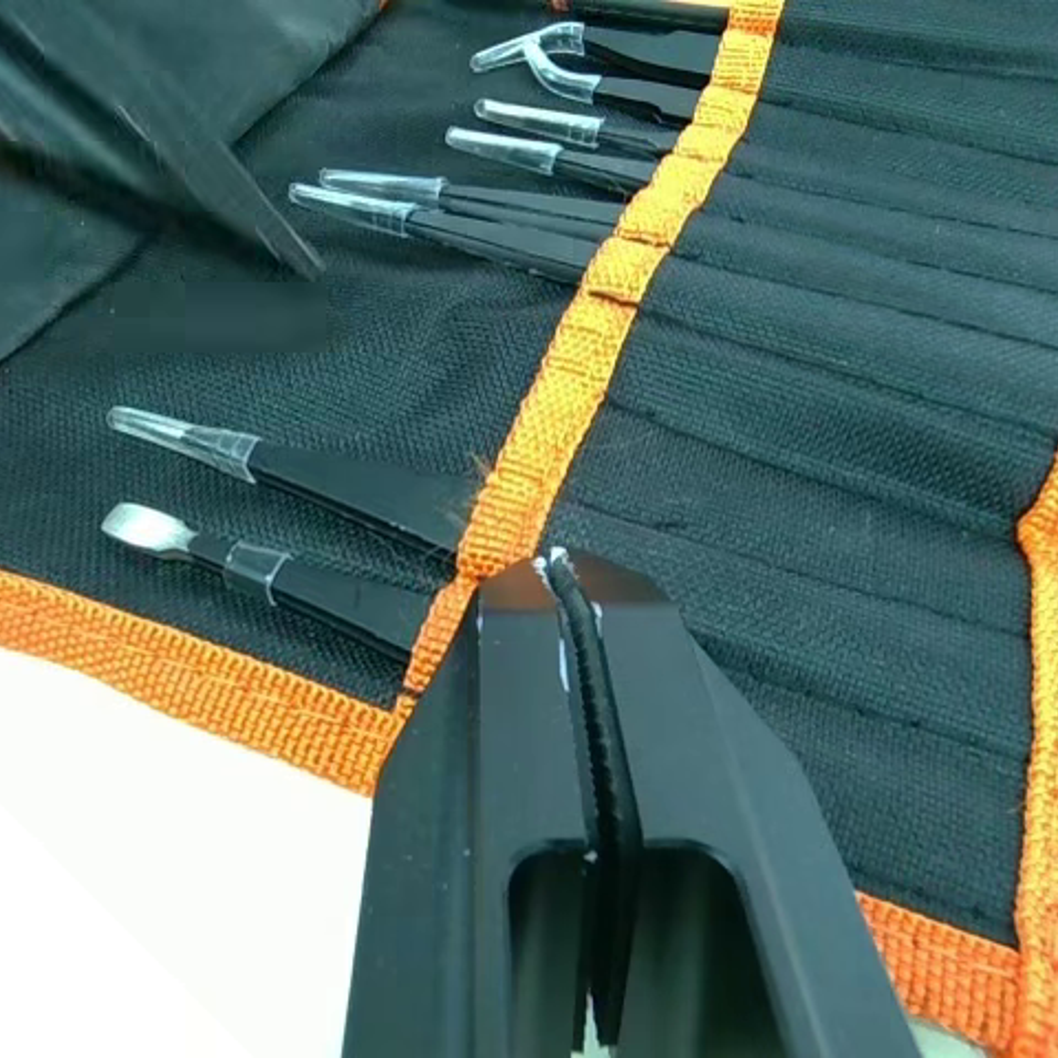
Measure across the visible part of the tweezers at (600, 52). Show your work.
Actual size ≈ 4.6 cm
Edges: (496, 44), (715, 61)
Size in the image = √((715 - 496)² + (61 - 44)²) = 220 px
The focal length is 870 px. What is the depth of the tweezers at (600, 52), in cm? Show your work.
Distance = focal length · actual size / size in the image = 870 · 4.6 / 220 = 18.2 cm
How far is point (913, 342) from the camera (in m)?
0.119
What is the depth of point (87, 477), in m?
0.125
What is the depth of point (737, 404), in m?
0.118
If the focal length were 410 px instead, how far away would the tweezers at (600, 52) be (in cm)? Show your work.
Distance = focal length · actual size / size in the image = 410 · 4.6 / 220 = 8.6 cm
